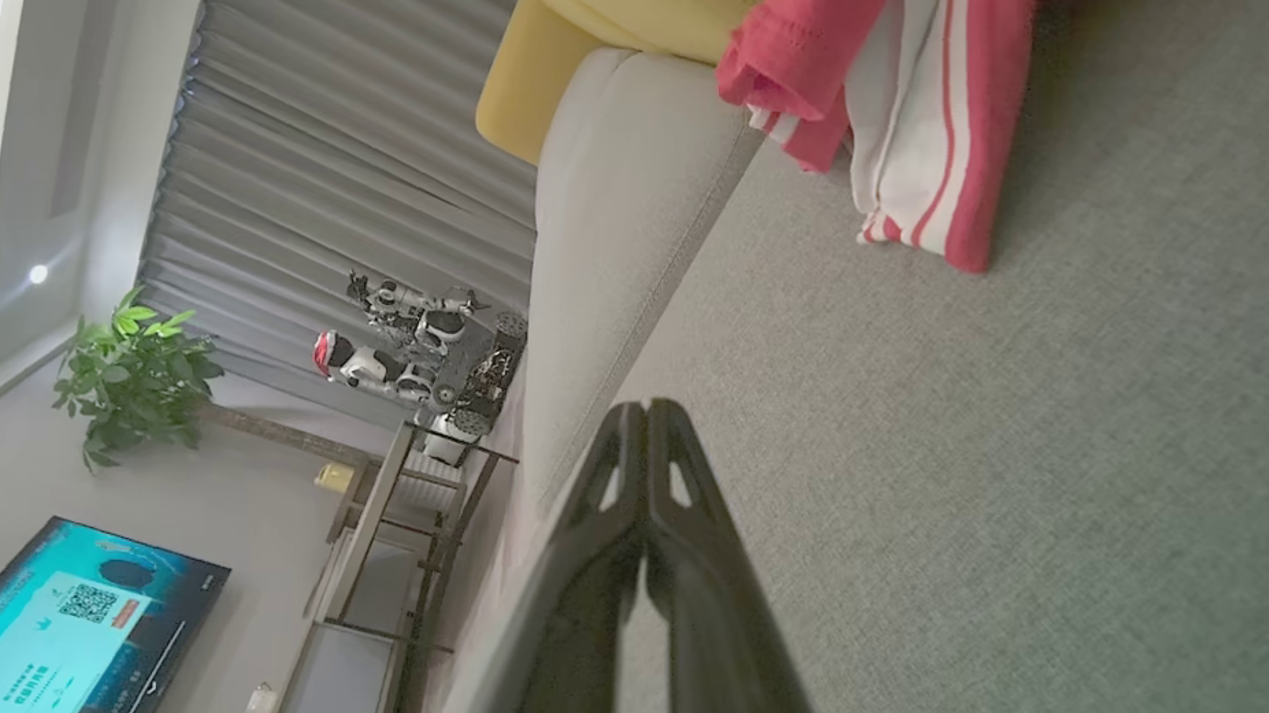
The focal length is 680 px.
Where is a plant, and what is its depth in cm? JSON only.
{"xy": [133, 378], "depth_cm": 313.1}
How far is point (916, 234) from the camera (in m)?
0.22
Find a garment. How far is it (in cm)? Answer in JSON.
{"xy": [926, 55], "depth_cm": 21.4}
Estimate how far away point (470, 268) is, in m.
3.93
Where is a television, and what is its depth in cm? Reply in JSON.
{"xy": [21, 671], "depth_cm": 218.3}
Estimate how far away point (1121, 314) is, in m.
0.16
